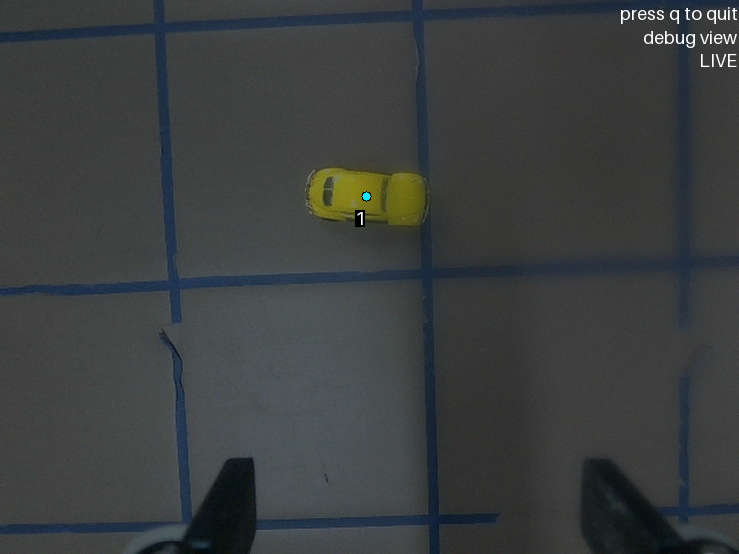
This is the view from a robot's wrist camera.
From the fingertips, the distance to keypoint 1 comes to thirty-three centimetres.
